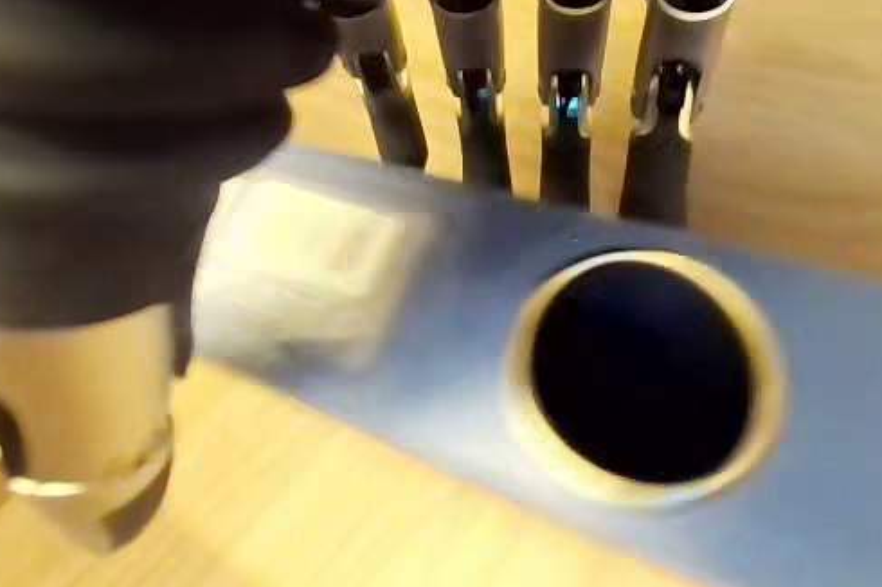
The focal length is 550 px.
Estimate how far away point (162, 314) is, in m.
0.064
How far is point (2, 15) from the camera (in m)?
0.038
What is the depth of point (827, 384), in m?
0.097
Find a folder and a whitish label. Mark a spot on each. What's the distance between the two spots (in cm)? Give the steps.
Folder: at (879, 458), depth ≈ 9.3 cm
Whitish label: at (294, 281), depth ≈ 14.5 cm
Difference across the image ≈ 12.3 cm
Depth difference = 14.5 - 9.3 = 5.2 cm
Straight-line distance = √(difference across the image² + depth difference²) = √(12.3² + 5.2²) = 13.4 cm
